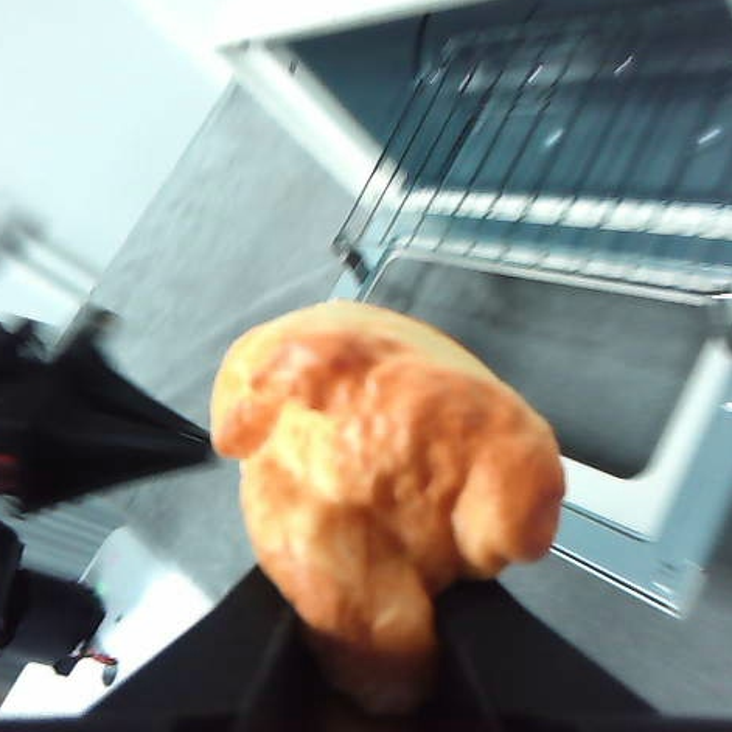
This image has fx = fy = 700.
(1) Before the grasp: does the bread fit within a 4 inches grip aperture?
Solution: Yes.
